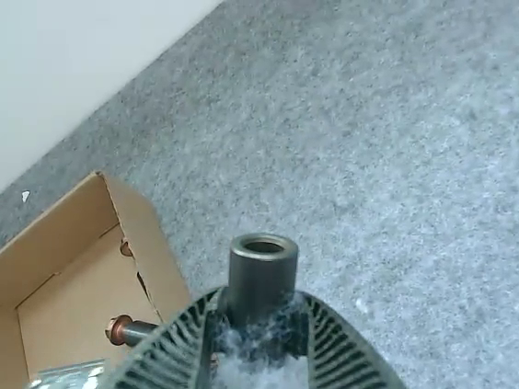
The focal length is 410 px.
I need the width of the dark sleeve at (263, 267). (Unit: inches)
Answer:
It's about 0.7 in across.
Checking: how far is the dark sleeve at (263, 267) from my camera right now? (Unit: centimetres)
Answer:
It's about 10.7 cm away.
